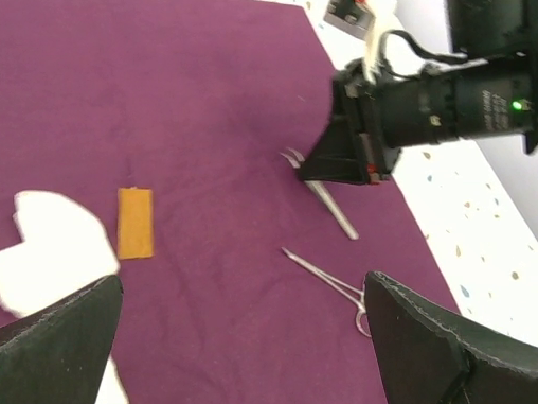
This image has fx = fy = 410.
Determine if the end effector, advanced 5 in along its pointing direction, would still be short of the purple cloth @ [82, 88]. yes
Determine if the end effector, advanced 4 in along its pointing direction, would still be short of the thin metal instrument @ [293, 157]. yes
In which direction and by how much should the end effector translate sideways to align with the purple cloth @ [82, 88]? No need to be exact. About 14 cm to the left.
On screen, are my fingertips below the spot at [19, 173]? Yes.
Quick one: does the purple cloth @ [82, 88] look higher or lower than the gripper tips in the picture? In the picture, the purple cloth @ [82, 88] appears higher than the gripper tips.
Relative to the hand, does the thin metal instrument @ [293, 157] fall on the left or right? I'd say right.
